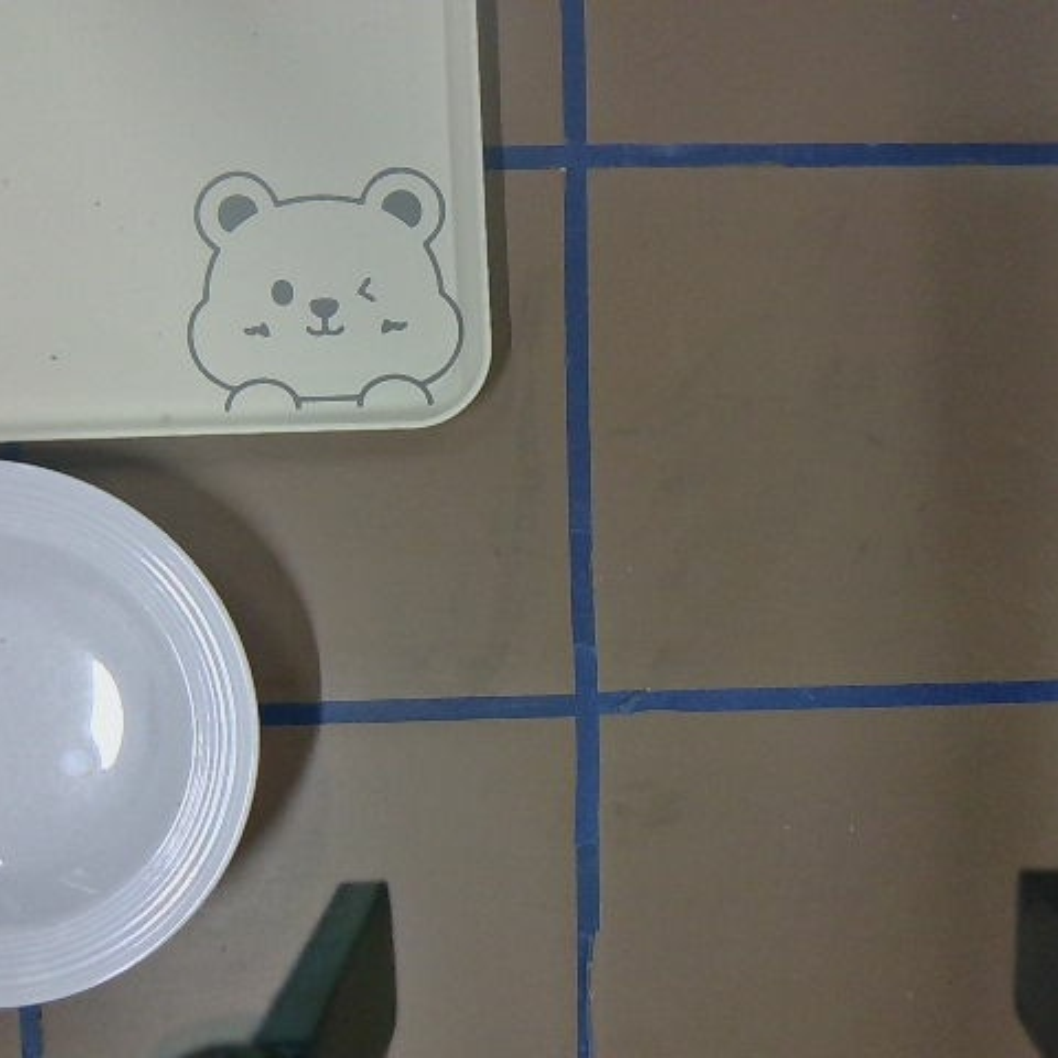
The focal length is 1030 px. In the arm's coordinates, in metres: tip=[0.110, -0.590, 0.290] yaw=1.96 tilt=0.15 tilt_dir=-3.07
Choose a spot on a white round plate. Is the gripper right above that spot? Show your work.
White round plate: at (84, 721)
Going straight down, the gripper lands at: (622, 678)
Gap right in the picture ~ -0.231 m
Gap up in the picture ~ -0.012 m
Picture right, in the arm's axes = (cos(yaw), sin(yaw)) = (cos(1.96), sin(1.96)) = (-0.379, 0.925)
Picture up, in the arm's axes = (-sin(yaw), cos(yaw)) = (-0.925, -0.379)
Move = gap right * picture right + gap up * picture up = -0.231 * (-0.379, 0.925) + (-0.012) * (-0.925, -0.379) = (0.099, -0.209) m
New position = tip + move = (0.110, -0.590) + (0.099, -0.209) = (0.209, -0.799) m
Length of the move = sqrt(0.099**2 + (-0.209)**2) = 0.231 m
Lined up (within 0.02 m)? 0.231 >= 0.02, so no
